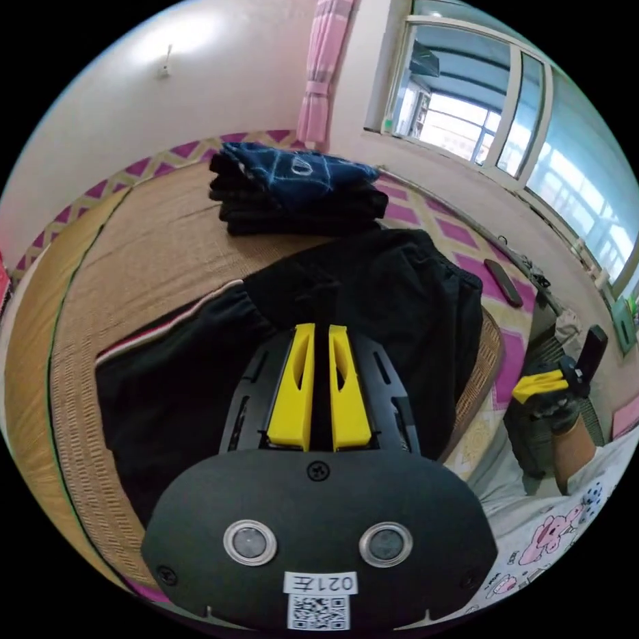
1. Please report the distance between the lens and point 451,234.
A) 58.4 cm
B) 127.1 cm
A
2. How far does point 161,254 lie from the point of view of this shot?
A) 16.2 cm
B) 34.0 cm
B
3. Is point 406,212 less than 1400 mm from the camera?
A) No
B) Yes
B
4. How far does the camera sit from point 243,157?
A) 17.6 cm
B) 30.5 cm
B
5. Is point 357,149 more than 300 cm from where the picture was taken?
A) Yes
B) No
B
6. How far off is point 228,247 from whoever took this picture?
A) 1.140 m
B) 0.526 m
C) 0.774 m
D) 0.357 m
D
